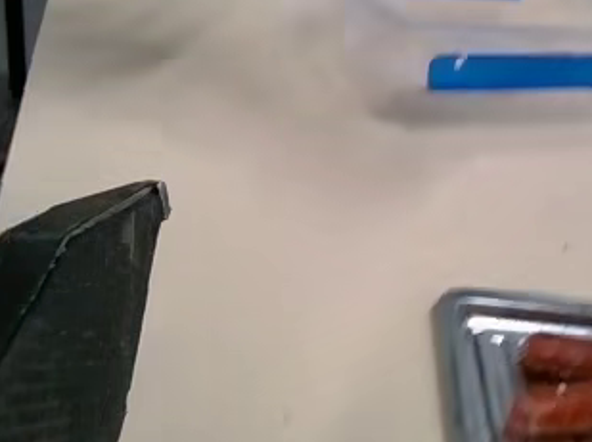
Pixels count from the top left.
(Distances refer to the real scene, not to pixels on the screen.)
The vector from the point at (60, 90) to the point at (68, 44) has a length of 2.1 inches.
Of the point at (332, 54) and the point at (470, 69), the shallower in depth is the point at (470, 69).
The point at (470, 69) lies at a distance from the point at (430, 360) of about 7.1 inches.
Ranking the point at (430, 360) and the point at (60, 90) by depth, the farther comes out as the point at (60, 90).
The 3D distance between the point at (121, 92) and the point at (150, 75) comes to 1.1 inches.
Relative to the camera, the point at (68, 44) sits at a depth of 18.5 inches.
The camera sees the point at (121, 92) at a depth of 17.3 inches.
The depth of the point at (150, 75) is 18.0 inches.
